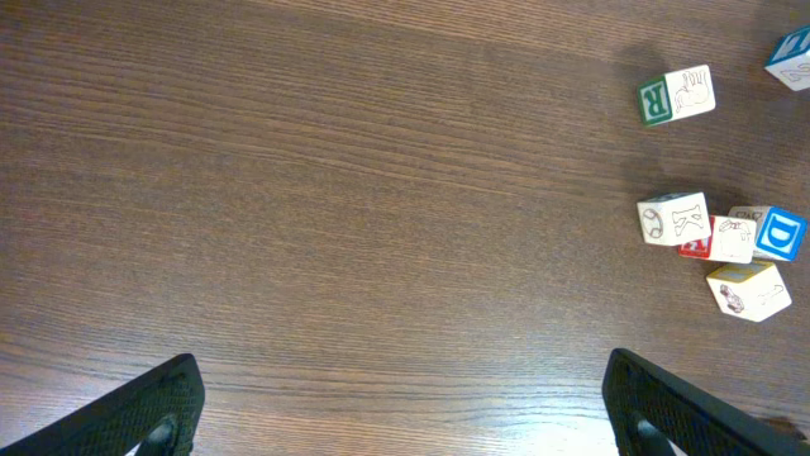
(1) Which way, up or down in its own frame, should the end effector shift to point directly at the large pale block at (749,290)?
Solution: down
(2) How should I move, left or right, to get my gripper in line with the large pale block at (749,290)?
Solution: right
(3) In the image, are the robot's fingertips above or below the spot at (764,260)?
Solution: below
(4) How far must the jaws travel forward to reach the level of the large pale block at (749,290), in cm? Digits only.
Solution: 16.1
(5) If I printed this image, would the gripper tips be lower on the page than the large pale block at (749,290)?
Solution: yes
